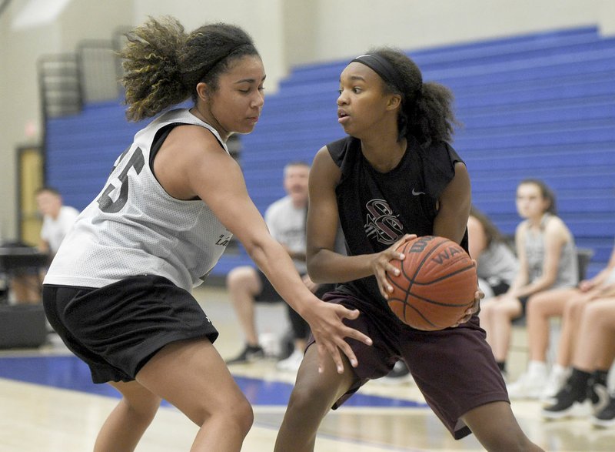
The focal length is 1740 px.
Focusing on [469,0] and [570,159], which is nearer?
[570,159]

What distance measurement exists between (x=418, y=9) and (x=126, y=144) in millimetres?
5711

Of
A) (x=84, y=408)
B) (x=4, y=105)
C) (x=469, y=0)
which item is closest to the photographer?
(x=84, y=408)

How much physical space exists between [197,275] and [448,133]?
948 millimetres

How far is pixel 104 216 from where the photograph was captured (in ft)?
16.2

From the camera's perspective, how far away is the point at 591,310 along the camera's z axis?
9.47 metres

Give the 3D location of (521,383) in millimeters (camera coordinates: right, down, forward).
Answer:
(1362, 998, 11087)

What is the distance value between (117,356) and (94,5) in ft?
82.1

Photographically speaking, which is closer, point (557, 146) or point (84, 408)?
point (84, 408)

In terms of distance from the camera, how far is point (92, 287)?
15.8 ft

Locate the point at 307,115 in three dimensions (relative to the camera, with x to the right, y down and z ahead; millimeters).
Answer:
(4, -1273, 20182)

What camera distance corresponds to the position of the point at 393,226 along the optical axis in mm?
5427

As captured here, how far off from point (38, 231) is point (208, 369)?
25.8 metres

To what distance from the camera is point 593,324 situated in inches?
370

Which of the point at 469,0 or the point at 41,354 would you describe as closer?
the point at 41,354

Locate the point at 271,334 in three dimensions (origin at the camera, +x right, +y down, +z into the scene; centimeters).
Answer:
(-31, 94, 1503)

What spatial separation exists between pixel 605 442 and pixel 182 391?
14.7 feet

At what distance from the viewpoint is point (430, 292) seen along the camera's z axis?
479 cm

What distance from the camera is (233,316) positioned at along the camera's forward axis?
65.2ft

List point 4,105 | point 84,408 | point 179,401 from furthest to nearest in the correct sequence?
point 4,105, point 84,408, point 179,401

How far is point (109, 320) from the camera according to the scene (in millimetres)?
4795

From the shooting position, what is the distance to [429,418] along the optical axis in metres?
9.69

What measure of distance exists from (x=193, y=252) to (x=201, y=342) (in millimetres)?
338
